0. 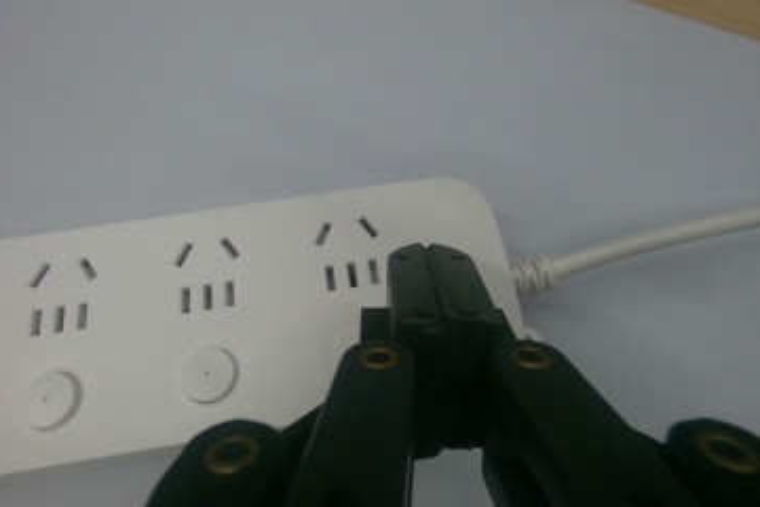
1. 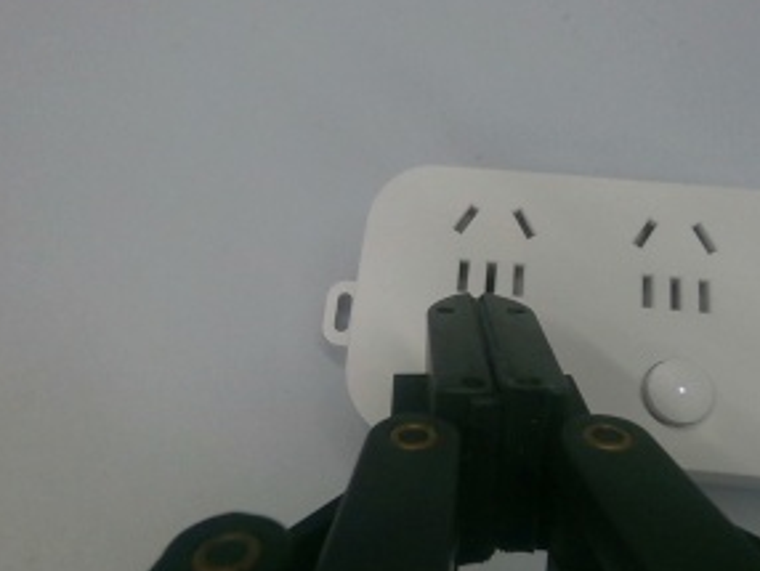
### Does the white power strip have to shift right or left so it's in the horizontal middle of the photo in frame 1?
left

